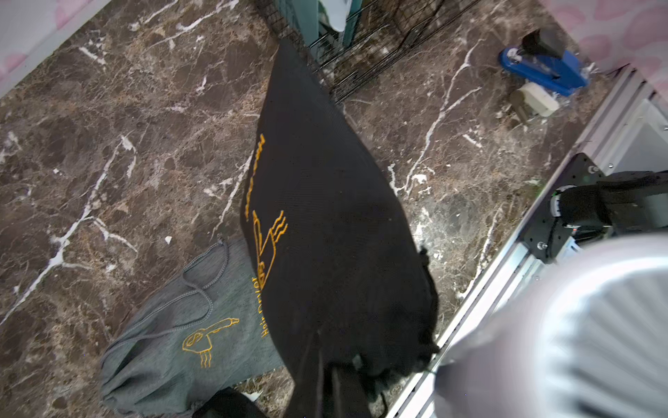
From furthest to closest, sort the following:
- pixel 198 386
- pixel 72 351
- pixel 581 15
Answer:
pixel 581 15 → pixel 72 351 → pixel 198 386

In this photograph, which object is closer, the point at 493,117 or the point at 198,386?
the point at 198,386

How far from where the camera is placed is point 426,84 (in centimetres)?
40.5

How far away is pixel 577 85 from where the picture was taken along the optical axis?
16.41 inches

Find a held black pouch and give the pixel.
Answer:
(326, 216)

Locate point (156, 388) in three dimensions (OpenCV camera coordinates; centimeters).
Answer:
(-18.3, 18.1, 25.1)

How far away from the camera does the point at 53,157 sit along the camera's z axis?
32.5cm

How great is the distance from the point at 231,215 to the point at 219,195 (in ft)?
0.108

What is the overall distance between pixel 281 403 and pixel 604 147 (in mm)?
713

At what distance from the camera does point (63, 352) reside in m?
0.315

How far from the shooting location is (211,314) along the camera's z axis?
26.3 centimetres

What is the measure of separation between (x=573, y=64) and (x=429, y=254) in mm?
389

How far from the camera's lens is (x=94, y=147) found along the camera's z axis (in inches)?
13.08

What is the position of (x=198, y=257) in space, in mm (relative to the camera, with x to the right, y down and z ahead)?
(-158, 57, 291)

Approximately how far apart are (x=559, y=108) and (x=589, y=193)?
17.3 cm

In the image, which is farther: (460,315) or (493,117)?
(493,117)

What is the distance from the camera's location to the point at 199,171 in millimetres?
348

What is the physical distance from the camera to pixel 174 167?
1.130 ft
